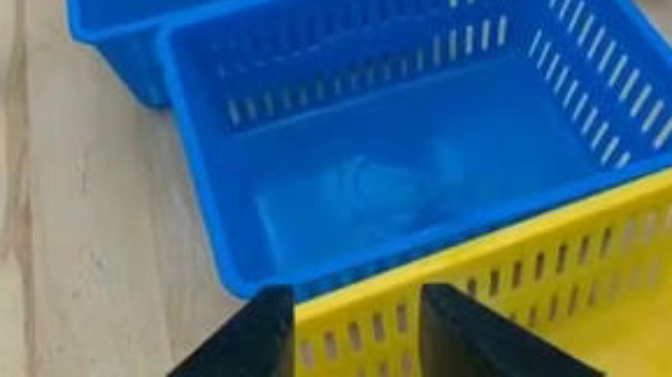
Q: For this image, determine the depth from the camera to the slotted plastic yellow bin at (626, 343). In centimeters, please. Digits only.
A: 24.3
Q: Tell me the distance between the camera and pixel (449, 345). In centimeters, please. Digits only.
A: 9.0
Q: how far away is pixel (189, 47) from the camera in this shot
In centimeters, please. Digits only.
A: 26.2
